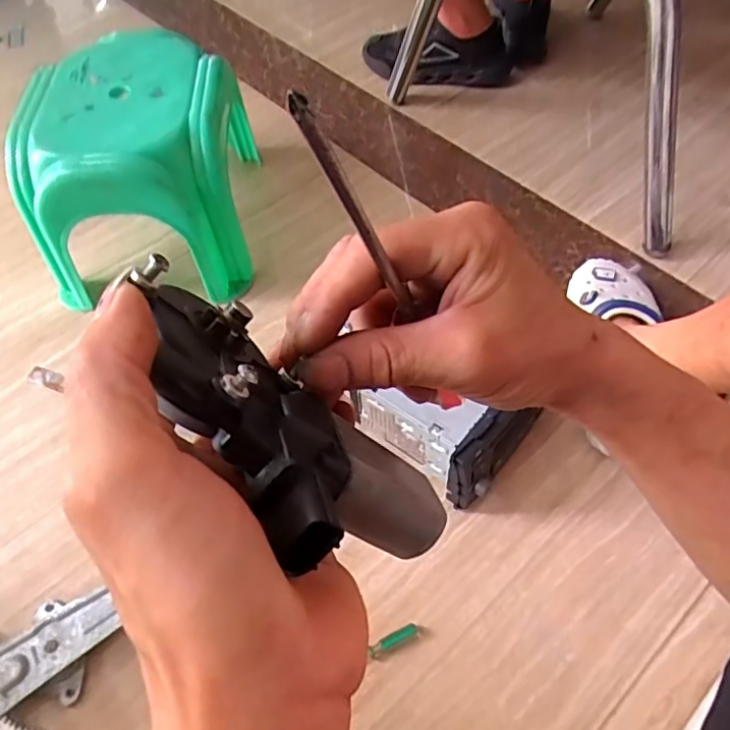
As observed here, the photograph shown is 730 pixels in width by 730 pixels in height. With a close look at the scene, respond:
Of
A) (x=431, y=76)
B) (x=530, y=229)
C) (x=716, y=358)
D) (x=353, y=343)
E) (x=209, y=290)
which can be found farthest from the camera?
(x=431, y=76)

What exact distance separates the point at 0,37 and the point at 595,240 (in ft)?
3.82

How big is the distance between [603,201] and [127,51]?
2.409 feet

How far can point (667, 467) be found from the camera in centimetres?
27.3

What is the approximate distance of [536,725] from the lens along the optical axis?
56.2 centimetres

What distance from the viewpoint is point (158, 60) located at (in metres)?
0.78

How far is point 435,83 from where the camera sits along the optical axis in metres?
1.04

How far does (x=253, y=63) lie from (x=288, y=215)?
0.34 metres

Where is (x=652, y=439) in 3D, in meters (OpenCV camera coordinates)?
(0.130, 0.034, 0.269)

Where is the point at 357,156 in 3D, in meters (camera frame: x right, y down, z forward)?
(-0.011, -0.335, 0.958)

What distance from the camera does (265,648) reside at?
143 millimetres

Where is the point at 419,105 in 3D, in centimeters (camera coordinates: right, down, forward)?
(9.6, -45.6, 104.7)

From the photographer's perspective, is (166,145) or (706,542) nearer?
(706,542)

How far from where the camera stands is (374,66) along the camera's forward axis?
3.469 ft

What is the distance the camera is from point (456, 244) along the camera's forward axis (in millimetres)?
223

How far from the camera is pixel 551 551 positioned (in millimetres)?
657

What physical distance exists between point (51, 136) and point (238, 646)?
0.75 meters

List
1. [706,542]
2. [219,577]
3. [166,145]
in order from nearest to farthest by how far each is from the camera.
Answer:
[219,577] → [706,542] → [166,145]

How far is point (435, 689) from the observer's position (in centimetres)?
57.4

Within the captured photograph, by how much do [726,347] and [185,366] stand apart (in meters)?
0.47

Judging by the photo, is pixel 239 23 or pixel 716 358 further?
pixel 239 23

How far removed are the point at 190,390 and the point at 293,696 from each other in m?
0.09

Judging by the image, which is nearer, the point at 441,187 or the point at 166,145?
the point at 166,145
